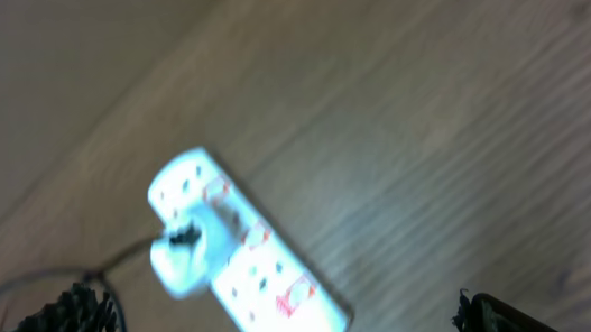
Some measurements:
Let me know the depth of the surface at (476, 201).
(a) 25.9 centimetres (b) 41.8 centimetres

a

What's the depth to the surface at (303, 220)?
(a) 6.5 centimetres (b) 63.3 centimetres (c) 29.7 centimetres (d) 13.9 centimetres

c

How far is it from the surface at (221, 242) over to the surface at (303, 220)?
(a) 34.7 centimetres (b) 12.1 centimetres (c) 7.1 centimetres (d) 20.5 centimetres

c

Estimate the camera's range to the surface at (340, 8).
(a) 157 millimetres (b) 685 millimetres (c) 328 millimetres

c

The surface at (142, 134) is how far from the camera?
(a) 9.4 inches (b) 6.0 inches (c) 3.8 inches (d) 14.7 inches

d

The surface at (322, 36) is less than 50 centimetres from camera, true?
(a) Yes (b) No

a

